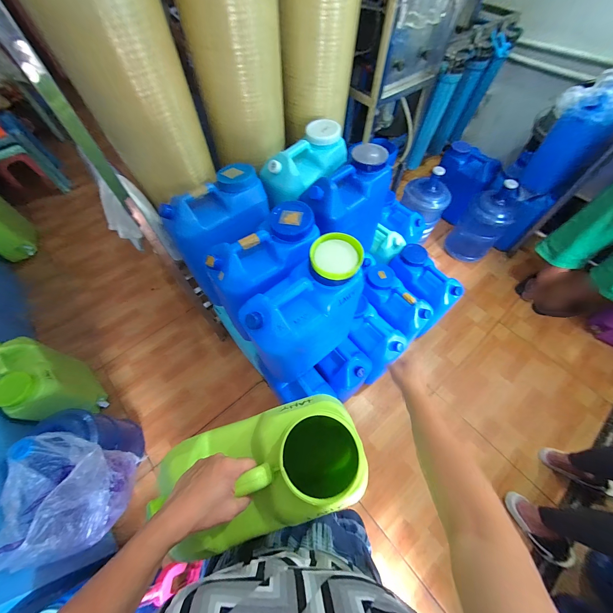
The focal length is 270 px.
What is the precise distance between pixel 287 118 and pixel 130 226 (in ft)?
2.28

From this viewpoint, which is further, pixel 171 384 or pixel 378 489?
pixel 171 384

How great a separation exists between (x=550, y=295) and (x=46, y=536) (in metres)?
2.41

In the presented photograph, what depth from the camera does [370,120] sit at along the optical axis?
44.38 inches

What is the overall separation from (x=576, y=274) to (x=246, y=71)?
6.078ft

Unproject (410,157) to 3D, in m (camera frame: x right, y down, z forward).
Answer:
(0.692, -0.993, 1.795)

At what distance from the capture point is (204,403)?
1.36m

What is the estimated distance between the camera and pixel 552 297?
1.61m

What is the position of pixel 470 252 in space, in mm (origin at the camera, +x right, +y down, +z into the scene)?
(1101, -358, 1802)

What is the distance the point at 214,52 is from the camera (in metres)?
0.74

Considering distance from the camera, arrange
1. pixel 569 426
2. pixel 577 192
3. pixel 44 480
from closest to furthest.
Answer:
pixel 44 480 → pixel 569 426 → pixel 577 192

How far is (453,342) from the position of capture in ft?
5.06

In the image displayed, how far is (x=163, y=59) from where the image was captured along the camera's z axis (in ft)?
2.12

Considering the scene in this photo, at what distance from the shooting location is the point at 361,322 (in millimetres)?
1118

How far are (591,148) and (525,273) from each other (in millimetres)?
688

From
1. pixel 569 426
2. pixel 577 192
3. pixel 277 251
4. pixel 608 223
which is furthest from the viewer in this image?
pixel 577 192

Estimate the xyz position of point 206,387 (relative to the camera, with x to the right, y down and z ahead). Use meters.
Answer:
(-0.529, 0.429, 1.393)

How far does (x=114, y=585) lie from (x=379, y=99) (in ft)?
4.72

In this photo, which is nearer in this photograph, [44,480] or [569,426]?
[44,480]

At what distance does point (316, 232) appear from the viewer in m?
0.77

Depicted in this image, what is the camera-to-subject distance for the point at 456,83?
1.48m

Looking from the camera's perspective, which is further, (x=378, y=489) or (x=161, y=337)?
(x=161, y=337)

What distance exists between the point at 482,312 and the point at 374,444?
1.02 m
